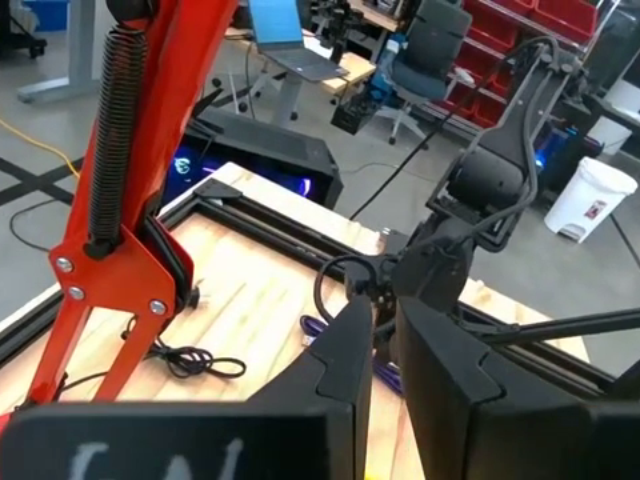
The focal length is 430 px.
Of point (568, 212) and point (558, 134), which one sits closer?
point (568, 212)

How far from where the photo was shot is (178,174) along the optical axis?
1341mm

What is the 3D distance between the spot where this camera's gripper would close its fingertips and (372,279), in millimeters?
342

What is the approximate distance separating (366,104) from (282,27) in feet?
1.737

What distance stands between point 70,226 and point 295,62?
1755 mm

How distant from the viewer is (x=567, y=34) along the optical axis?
3.489 meters

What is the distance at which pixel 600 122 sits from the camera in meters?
3.474

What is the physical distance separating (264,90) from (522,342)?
306.6cm

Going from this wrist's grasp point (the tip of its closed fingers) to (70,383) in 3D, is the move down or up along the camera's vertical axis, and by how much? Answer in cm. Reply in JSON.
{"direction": "down", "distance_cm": 11.7}

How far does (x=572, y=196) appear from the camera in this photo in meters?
3.239

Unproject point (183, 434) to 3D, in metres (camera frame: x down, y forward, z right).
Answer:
(0.016, 0.035, -0.011)

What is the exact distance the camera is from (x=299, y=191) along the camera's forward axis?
134.6cm

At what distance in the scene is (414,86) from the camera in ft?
11.711

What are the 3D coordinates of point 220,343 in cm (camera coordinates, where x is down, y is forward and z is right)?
(12.2, 51.5, -11.6)

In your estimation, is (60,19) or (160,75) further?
(60,19)

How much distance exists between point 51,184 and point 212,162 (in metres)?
1.027

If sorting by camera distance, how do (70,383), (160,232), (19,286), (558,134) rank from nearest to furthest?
1. (160,232)
2. (70,383)
3. (19,286)
4. (558,134)

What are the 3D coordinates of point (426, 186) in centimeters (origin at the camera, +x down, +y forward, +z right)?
(-41.7, 329.7, 82.2)

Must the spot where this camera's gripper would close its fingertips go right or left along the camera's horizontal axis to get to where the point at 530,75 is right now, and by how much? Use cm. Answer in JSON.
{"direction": "right", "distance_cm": 20.7}

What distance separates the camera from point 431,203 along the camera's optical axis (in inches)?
15.85

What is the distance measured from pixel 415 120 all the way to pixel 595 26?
1.650 m

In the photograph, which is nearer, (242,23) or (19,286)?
(19,286)

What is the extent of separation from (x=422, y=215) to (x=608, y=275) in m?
1.578

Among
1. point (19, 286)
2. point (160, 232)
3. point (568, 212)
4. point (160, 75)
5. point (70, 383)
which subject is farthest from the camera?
point (568, 212)

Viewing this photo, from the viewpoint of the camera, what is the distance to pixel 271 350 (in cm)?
53.2

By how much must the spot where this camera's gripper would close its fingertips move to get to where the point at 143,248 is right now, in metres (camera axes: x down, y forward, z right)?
(-0.017, 0.048, -0.079)

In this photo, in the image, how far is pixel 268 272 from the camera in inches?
25.24
